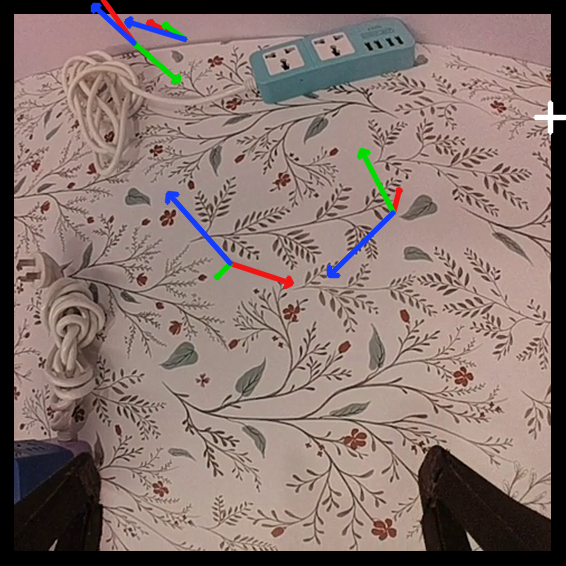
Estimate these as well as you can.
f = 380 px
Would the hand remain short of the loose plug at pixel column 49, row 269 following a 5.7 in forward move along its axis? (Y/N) Y
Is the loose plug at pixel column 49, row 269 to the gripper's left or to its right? left
